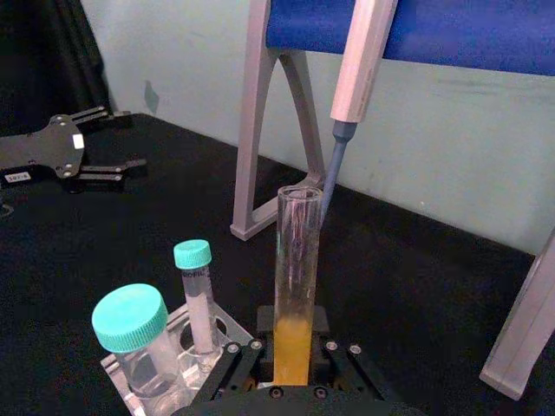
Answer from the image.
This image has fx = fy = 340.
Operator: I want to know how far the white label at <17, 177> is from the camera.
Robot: 30.3 cm
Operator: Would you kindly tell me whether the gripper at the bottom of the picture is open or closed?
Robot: It is closed around an object.
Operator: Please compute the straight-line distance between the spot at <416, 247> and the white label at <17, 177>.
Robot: 39.8 cm
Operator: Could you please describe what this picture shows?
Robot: A black gripper is holding a clear tube of orange-yellow liquid above a dark surface, with teal-capped containers in a rack, a hanging pipette-like tool and another robotic gripper nearby.
